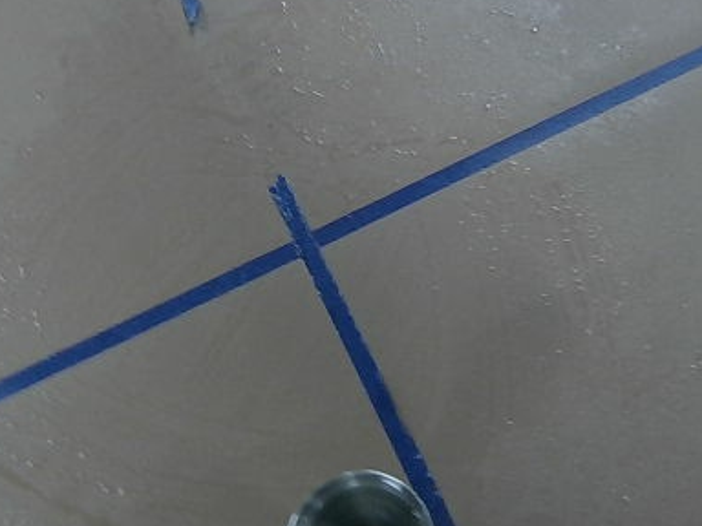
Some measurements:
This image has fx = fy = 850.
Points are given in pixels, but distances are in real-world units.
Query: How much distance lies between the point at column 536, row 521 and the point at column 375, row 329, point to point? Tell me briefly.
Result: Looks like 0.116 m.
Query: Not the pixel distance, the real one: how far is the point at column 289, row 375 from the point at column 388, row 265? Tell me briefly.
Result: Around 0.073 m, point to point.
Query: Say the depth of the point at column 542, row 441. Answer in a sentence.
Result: The camera is 0.388 m from the point at column 542, row 441.
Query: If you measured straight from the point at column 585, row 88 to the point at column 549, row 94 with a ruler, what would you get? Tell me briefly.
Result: Looks like 0.020 m.
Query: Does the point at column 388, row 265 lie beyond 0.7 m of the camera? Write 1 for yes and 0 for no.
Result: 0
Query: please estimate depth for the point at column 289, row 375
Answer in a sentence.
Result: The point at column 289, row 375 sits about 0.414 m away.
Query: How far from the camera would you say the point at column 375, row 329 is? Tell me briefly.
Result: Close to 0.416 m.
